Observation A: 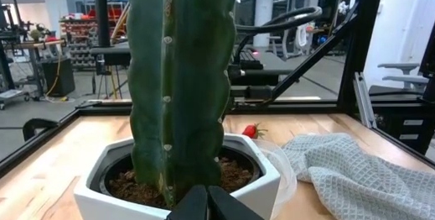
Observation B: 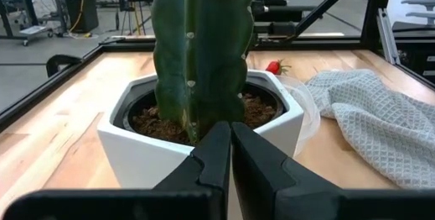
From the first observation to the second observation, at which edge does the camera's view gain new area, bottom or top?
bottom
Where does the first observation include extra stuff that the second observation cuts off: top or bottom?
top
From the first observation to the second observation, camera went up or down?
down
